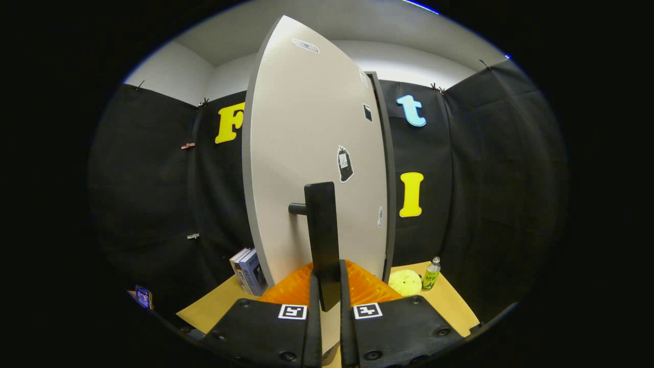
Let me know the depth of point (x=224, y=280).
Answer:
31.6 inches
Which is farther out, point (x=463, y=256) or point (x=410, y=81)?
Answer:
point (x=410, y=81)
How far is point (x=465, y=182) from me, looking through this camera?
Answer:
32.3 inches
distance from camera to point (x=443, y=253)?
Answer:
38.0 inches
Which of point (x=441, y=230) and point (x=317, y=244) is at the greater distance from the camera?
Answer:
point (x=441, y=230)
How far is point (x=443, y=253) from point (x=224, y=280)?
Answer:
62.4 inches
